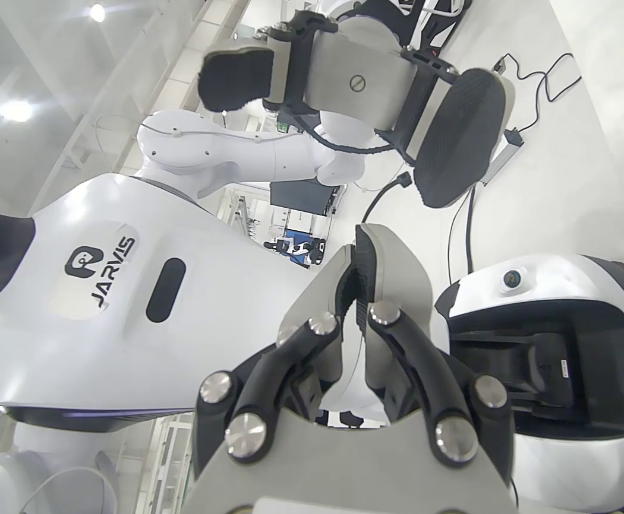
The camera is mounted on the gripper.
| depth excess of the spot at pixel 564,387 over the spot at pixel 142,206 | 10 inches |
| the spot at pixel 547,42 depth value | 42 inches |
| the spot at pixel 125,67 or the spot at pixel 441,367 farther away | The spot at pixel 125,67 |
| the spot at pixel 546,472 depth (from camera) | 20 inches |
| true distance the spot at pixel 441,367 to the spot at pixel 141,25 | 236 inches |
